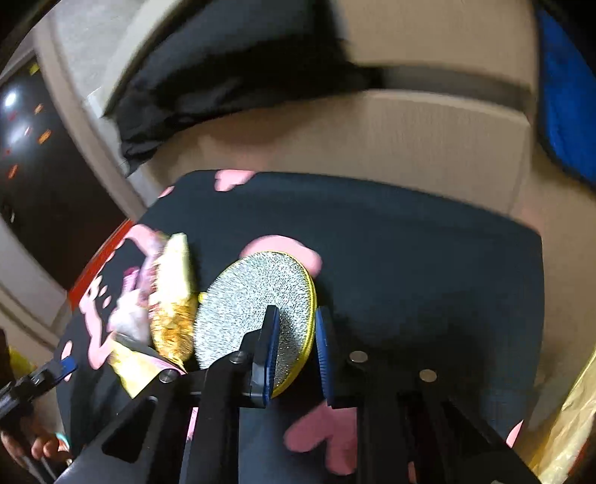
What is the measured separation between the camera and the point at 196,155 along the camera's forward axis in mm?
394

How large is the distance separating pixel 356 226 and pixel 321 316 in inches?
4.27

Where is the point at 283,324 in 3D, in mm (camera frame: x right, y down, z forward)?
(-8, 46, 124)

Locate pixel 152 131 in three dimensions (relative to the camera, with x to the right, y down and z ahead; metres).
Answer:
(-0.284, -0.221, 0.352)

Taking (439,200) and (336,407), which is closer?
(336,407)

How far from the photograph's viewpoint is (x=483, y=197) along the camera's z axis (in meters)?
0.17

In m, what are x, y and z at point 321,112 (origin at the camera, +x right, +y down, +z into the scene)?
(0.024, -0.133, 0.210)

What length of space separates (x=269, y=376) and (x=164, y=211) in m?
0.38

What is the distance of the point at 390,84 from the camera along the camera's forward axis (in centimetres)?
15.6

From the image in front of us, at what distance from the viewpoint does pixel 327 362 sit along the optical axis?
76 mm

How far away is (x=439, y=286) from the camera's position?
13.6cm

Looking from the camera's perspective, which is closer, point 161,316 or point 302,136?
point 161,316

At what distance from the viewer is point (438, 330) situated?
0.12 meters

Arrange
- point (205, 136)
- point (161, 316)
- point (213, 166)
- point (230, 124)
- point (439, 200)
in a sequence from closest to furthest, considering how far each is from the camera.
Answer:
point (161, 316) < point (439, 200) < point (230, 124) < point (205, 136) < point (213, 166)

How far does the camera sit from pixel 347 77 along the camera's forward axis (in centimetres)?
16.3

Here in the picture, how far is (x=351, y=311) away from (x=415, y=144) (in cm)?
15.7

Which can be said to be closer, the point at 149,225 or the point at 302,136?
the point at 302,136

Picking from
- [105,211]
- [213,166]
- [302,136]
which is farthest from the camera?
[105,211]

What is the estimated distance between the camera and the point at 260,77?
7.06 inches

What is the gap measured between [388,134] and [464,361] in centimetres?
19.4

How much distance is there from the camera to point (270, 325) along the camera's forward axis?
0.10 meters

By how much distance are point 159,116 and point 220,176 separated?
163mm

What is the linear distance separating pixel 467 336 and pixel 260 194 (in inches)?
9.93
